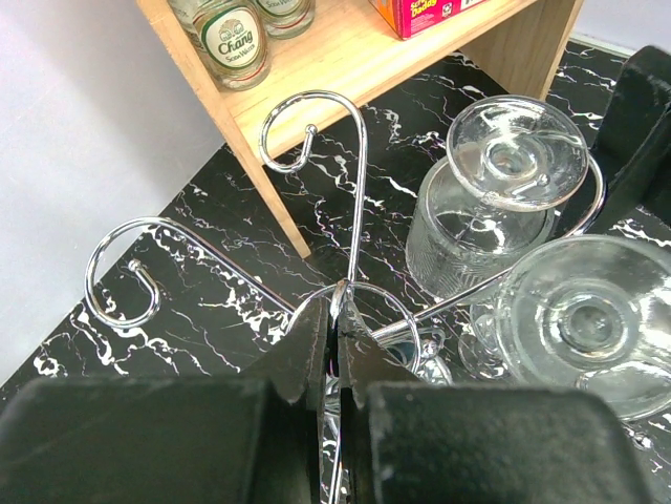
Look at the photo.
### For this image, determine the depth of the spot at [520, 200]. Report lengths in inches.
6.3 inches

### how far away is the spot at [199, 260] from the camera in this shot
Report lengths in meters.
0.578 meters

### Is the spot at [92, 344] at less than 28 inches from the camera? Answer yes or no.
yes

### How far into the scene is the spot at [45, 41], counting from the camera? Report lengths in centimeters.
39.3 centimeters

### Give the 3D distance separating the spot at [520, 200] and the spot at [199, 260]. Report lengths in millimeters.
497 millimeters

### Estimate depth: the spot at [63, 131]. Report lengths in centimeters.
44.8 centimeters

